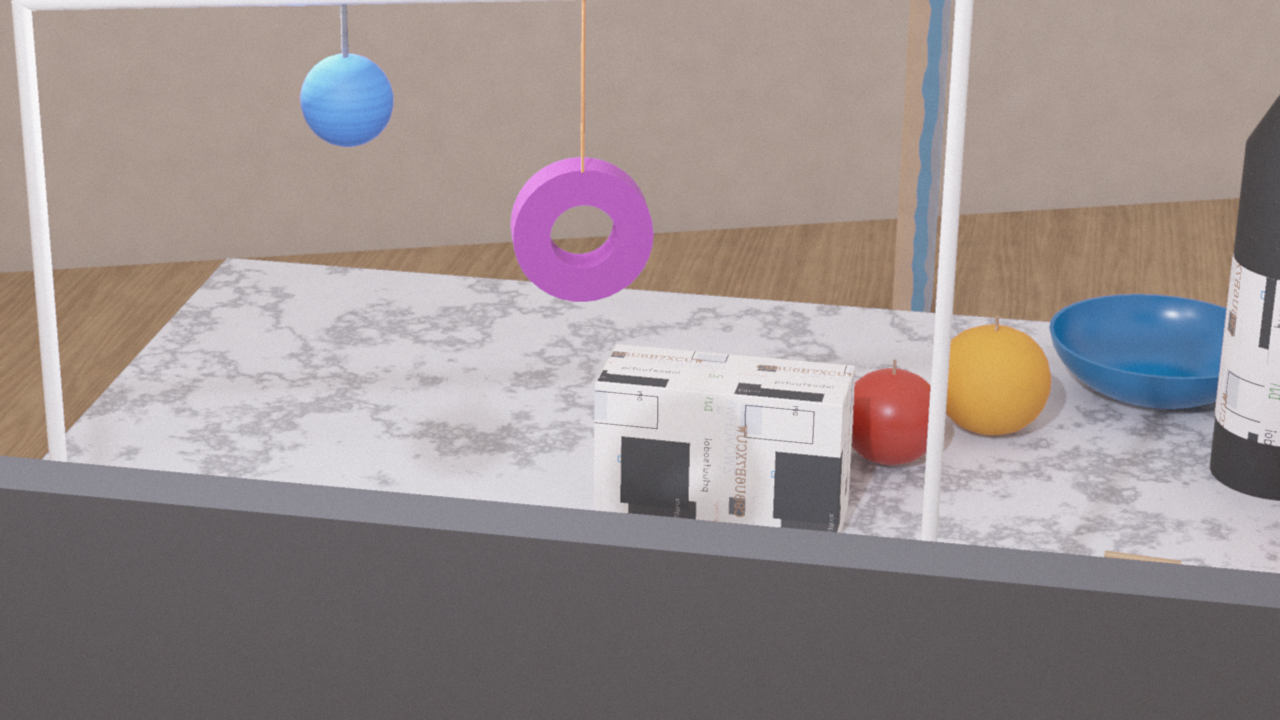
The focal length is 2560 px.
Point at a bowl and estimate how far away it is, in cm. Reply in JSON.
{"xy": [1143, 348], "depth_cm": 192.3}
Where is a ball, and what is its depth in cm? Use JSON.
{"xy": [347, 100], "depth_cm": 116.5}
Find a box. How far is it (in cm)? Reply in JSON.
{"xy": [723, 438], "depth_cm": 161.6}
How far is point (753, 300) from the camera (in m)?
2.026
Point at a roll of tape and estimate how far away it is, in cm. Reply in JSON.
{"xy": [597, 265], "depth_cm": 123.3}
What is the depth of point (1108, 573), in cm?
68.1
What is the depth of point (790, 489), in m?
1.620
